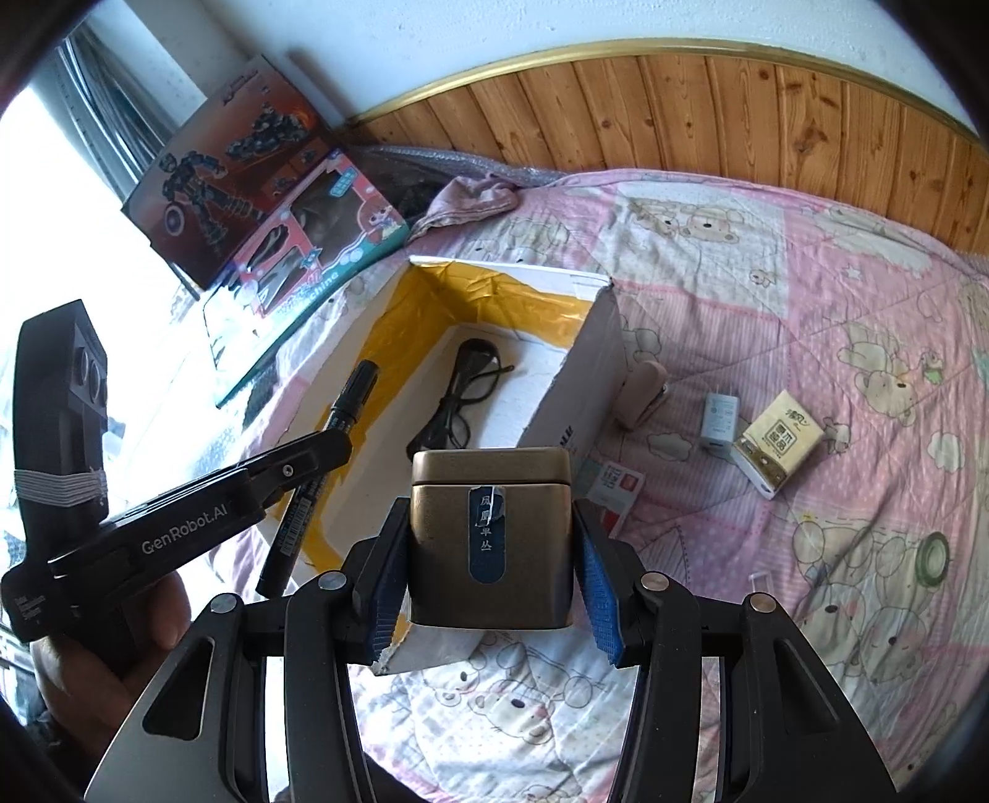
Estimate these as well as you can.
Moving the red-and-white card over to the tissue pack requires a horizontal shift in the frame to the right.
Since the gold tin seen at (492, 532) won't move, the white charger must go to the left in the image to meet it.
Camera depth of the gold tin seen at (492, 532) relative to the tissue pack: closer.
toward the gold tin seen at (492, 532), the camera-relative depth direction for the red-and-white card: closer
